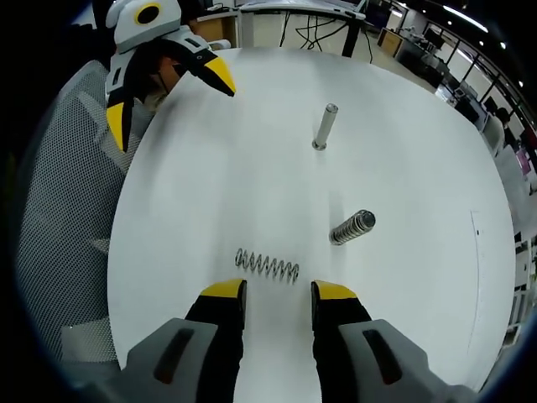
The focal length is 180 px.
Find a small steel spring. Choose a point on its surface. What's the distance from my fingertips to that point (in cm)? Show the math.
Where the fingertips would meet: pixel (280, 286), depth ~ 12.5 cm
Small steel spring: pixel (250, 262), depth ~ 14.5 cm
Ahead = object depth - fingertip depth = 14.5 - 12.5 = 2.0 cm
Right of the fingertips ~ -2.5 cm
Down from the fingertips ~ -1.3 cm
Distance = sqrt(ahead**2 + right**2 + down**2) = sqrt(2.0**2 + (-2.5)**2 + (-1.3)**2) = 3.5 cm
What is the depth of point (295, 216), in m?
0.162
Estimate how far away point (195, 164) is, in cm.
17.9
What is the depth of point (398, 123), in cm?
22.9
